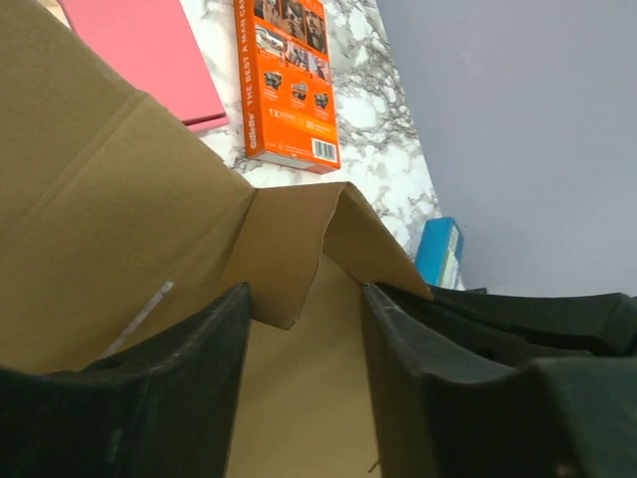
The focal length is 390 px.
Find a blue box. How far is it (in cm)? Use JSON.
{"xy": [441, 246], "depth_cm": 51.8}
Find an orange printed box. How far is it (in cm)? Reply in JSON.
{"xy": [284, 59], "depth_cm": 33.7}
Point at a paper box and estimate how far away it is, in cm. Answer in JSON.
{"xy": [120, 206], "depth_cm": 13.8}
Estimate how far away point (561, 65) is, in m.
0.50
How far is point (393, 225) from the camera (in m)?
0.49
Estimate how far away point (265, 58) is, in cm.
32.0
